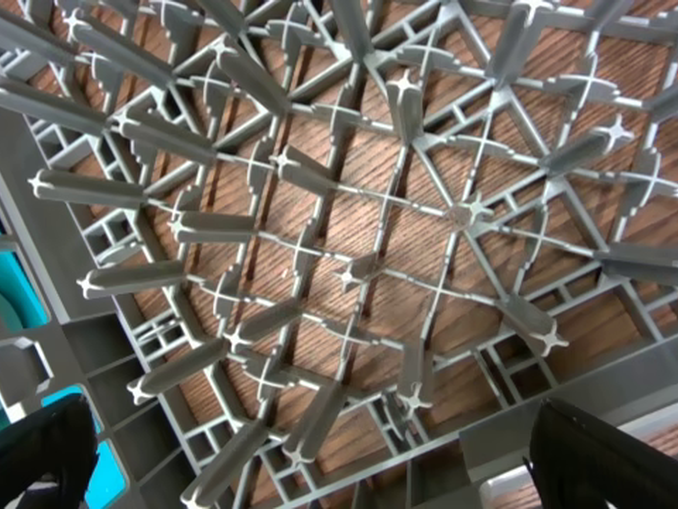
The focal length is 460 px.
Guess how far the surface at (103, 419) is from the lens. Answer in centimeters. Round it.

23 centimetres

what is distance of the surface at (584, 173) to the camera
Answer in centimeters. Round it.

23 centimetres

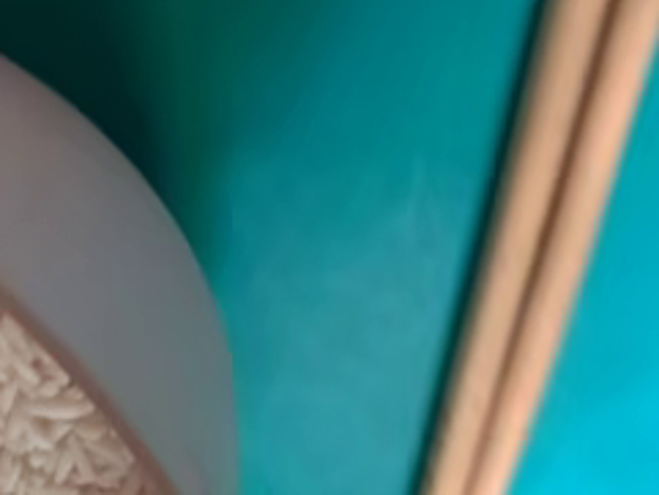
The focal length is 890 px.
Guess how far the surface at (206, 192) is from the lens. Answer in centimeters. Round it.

12 centimetres

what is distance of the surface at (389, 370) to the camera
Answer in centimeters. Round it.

14 centimetres

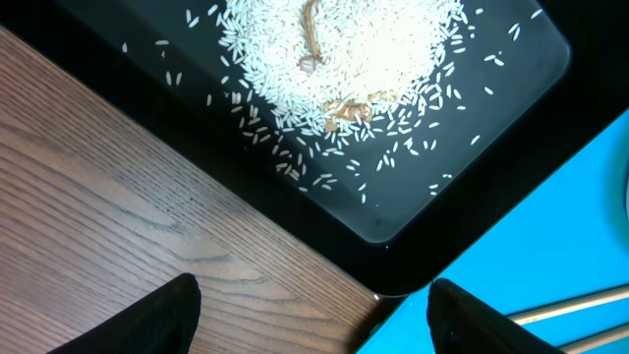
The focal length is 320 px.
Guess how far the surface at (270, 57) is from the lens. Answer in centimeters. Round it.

17 centimetres

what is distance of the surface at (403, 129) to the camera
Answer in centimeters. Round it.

19 centimetres

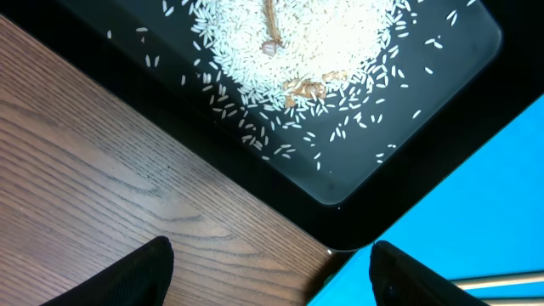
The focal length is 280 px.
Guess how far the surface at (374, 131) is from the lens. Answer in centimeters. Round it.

20 centimetres

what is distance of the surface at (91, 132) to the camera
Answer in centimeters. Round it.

19 centimetres

